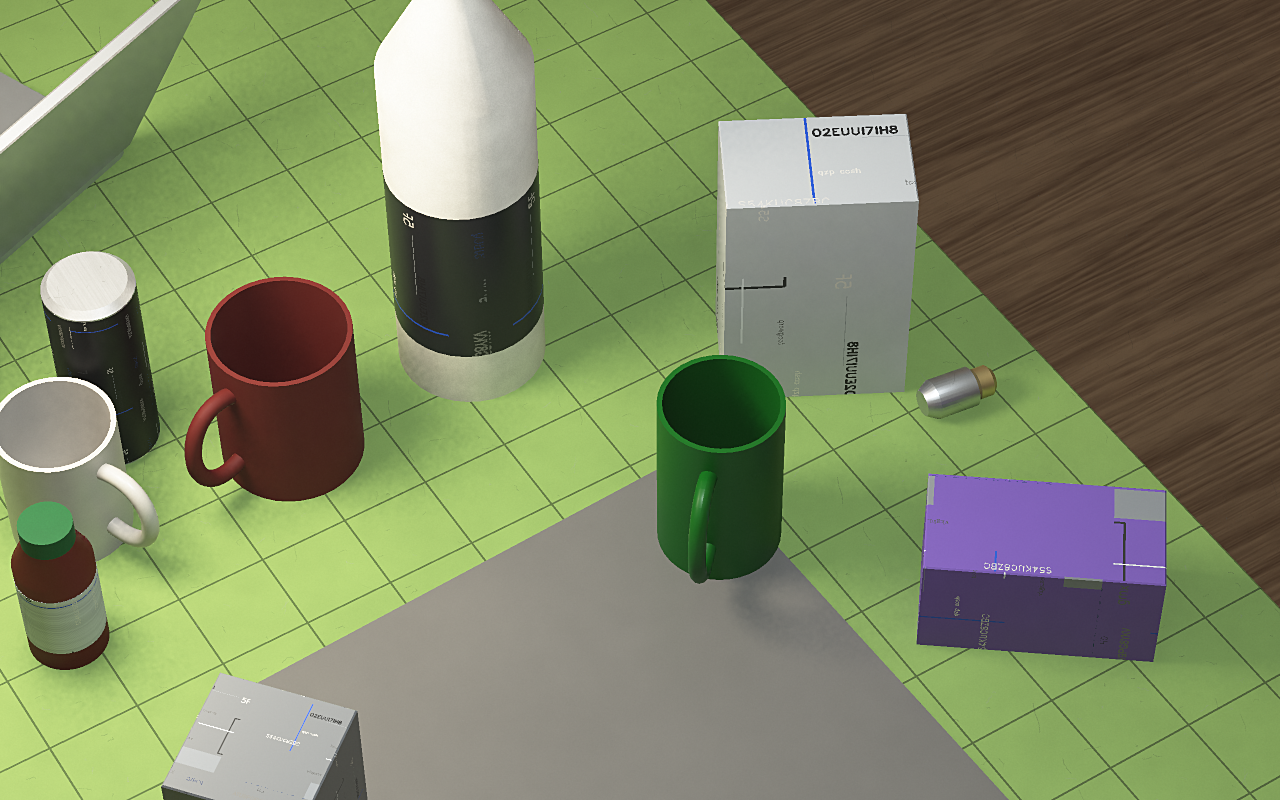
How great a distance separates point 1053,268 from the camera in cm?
324.8

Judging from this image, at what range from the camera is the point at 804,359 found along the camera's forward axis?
205.7 cm

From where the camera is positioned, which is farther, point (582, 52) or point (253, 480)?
point (582, 52)

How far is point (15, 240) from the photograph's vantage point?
2.147m

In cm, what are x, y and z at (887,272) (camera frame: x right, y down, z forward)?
(14.1, -7.2, 200.4)

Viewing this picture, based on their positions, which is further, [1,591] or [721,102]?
[721,102]

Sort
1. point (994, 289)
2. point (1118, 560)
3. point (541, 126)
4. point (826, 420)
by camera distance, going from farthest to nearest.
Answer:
point (994, 289) > point (541, 126) > point (826, 420) > point (1118, 560)

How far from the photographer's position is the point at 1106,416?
10.270 feet

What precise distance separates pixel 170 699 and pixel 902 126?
521 millimetres

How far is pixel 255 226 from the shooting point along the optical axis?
2.176 meters

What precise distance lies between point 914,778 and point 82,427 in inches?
20.23

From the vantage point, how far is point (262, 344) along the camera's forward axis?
2.045m

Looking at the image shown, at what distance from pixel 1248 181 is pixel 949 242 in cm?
29.6

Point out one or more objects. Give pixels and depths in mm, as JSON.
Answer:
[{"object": "mug", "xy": [280, 419], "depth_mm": 1978}]

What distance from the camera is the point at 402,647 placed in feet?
6.440

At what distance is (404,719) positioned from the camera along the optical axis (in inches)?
76.01

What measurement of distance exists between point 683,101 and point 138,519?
1.522 ft

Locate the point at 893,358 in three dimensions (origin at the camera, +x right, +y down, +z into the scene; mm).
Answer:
(148, -24, 2060)
